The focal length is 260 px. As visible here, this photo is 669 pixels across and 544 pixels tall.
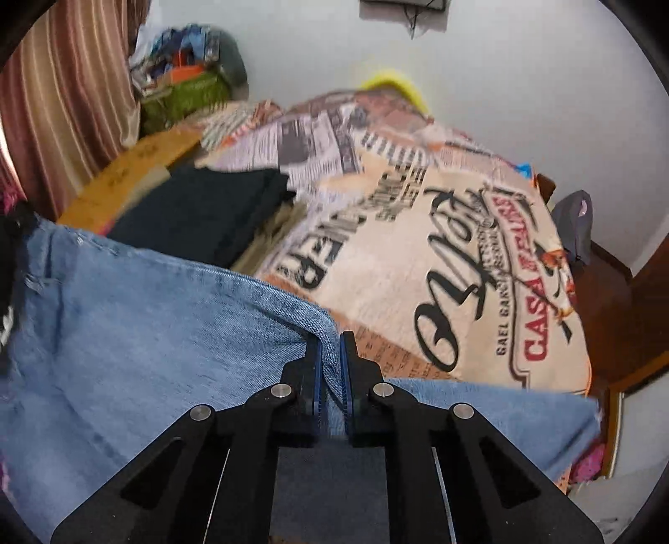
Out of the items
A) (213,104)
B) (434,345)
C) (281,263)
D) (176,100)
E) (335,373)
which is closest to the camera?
(335,373)

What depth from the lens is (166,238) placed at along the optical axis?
0.275 metres

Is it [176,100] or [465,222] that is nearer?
[465,222]

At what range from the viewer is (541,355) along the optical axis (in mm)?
208

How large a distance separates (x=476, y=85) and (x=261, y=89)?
1.222 metres

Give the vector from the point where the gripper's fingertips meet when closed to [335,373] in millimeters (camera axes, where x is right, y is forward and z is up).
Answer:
(3, -15, -7)

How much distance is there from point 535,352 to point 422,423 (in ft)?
0.857

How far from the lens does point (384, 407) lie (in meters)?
0.070

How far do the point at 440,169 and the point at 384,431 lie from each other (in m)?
0.453

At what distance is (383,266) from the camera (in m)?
0.246

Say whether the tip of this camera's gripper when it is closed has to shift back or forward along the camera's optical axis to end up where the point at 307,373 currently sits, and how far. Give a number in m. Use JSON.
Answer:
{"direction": "back", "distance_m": 0.040}

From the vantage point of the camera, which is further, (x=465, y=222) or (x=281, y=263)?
(x=465, y=222)

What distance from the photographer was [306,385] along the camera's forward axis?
83 millimetres

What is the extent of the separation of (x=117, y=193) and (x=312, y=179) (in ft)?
1.804

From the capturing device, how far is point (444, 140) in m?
0.450

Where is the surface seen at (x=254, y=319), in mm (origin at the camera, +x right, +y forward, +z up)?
(-39, 136, -22)

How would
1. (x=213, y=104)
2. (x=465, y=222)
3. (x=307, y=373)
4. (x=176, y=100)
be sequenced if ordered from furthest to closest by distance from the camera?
(x=213, y=104) > (x=176, y=100) > (x=465, y=222) > (x=307, y=373)

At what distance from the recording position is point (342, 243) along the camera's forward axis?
0.259m

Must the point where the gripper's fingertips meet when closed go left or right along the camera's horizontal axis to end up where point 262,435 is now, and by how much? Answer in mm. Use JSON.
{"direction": "left", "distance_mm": 18}

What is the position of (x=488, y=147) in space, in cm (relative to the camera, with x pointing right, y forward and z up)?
(85.9, 104.4, 69.5)

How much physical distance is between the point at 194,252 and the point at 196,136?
62.7 centimetres

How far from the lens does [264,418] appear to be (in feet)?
0.210

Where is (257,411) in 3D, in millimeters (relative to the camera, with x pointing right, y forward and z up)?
(-20, 66, -39)

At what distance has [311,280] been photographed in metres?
0.232

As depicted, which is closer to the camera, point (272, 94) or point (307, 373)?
point (307, 373)

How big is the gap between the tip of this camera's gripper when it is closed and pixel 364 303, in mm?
101

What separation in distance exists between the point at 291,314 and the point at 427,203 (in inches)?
10.96
